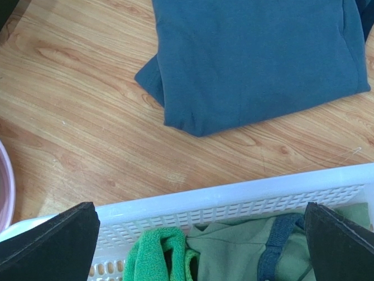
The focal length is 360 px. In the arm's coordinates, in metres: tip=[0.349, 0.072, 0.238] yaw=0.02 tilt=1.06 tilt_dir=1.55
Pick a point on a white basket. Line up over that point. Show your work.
White basket: at (286, 189)
Where the gripper would land: (190, 222)
Gap right in the picture ≈ 0.070 m
Gap up in the picture ≈ 0.024 m
Picture right, in the arm's axes = (cos(yaw), sin(yaw)) = (cos(0.02), sin(0.02)) = (1.000, 0.020)
Picture up, in the arm's axes = (-sin(yaw), cos(yaw)) = (-0.020, 1.000)
Move = gap right · picture right + gap up · picture up = 0.070 · (1.000, 0.020) + 0.024 · (-0.020, 1.000) = (0.070, 0.025) m
New position = tip + move = (0.349, 0.072) + (0.070, 0.025) = (0.419, 0.097) m
Length of the move = √(0.070² + 0.025²) = 0.074 m
Already lined up (within 0.02 m)? 0.074 ≥ 0.02, so no
